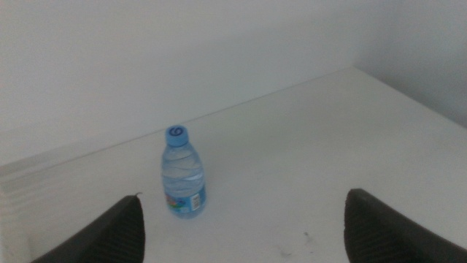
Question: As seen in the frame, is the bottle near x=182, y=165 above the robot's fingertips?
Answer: Yes.

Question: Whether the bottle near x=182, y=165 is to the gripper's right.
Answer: No.

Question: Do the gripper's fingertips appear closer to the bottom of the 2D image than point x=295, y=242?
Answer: No.

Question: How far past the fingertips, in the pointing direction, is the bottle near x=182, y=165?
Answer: 0.32 meters.

